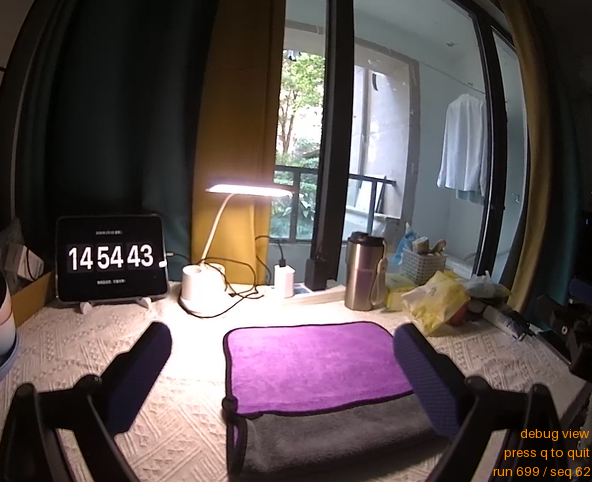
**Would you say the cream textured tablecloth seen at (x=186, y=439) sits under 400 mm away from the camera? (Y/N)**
Y.

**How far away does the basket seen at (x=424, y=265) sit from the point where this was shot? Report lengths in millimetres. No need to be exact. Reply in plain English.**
The depth of the basket seen at (x=424, y=265) is 624 mm.

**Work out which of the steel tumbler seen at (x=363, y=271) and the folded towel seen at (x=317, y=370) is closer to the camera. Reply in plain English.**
Of the folded towel seen at (x=317, y=370) and the steel tumbler seen at (x=363, y=271), the one nearer the lens is the folded towel.

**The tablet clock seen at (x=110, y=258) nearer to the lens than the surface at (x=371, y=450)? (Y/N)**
N.

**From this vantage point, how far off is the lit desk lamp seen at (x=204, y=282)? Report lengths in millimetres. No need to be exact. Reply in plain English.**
The estimated depth of the lit desk lamp seen at (x=204, y=282) from the camera is 511 mm.

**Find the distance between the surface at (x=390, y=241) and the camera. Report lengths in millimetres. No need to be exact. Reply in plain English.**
The surface at (x=390, y=241) lies at roughly 2422 mm from the camera.

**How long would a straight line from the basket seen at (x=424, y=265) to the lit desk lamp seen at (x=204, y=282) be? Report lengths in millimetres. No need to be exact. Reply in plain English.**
From the basket seen at (x=424, y=265) to the lit desk lamp seen at (x=204, y=282) it is 523 mm.

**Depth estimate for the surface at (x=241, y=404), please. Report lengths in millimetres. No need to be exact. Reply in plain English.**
Seen from the camera, the surface at (x=241, y=404) lies at a depth of 270 mm.

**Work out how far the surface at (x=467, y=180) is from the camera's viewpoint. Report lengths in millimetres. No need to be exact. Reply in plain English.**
The camera is separated from the surface at (x=467, y=180) by 1634 mm.

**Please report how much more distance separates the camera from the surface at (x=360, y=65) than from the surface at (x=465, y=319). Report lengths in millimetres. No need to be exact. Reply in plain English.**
From the viewpoint, the surface at (x=360, y=65) is farther than the surface at (x=465, y=319) by approximately 1477 mm.

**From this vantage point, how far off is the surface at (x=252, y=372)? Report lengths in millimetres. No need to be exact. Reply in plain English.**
The surface at (x=252, y=372) lies at roughly 335 mm from the camera.

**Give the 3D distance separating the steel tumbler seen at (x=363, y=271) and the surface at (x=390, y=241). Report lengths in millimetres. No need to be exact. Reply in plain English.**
Taking depth into account, the steel tumbler seen at (x=363, y=271) and the surface at (x=390, y=241) are 2021 mm apart.

